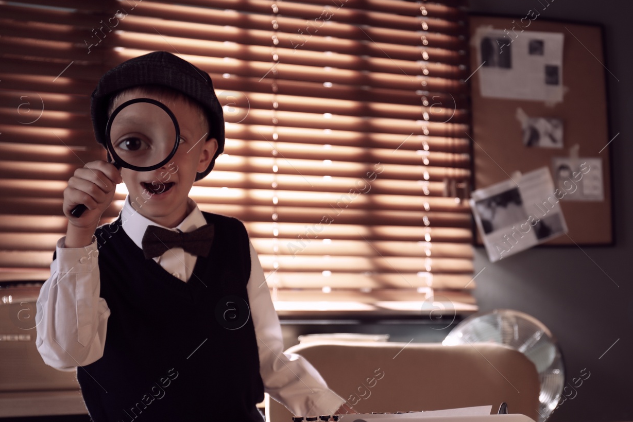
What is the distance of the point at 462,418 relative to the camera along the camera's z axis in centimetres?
65

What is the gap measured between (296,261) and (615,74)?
1.54 m

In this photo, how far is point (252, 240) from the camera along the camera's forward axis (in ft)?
7.60

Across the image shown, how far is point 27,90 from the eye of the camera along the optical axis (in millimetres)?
2136

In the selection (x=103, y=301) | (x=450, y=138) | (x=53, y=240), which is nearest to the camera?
(x=103, y=301)

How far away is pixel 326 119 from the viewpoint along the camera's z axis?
97.6 inches

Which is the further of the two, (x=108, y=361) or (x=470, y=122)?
(x=470, y=122)

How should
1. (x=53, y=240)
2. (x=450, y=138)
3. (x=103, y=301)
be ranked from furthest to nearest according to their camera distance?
1. (x=450, y=138)
2. (x=53, y=240)
3. (x=103, y=301)

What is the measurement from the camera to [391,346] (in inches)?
56.2

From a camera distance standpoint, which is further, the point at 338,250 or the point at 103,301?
the point at 338,250

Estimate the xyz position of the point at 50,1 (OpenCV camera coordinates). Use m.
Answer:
(-0.84, -0.66, 2.17)

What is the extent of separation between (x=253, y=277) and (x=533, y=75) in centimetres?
176

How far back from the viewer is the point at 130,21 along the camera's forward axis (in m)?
2.27

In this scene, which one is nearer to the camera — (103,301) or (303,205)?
(103,301)

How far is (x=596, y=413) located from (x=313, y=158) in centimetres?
145

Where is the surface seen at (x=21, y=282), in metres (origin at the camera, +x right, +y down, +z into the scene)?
(-0.82, 0.20, 1.92)

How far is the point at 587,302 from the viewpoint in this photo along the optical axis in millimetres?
2650

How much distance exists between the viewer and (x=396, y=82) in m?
2.57

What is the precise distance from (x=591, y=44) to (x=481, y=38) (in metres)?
0.49

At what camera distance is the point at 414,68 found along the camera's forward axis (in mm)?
2595

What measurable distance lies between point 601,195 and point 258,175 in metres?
1.37

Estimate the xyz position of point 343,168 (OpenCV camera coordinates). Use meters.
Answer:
(0.10, -0.16, 2.47)

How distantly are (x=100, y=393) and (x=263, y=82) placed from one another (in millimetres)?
1463
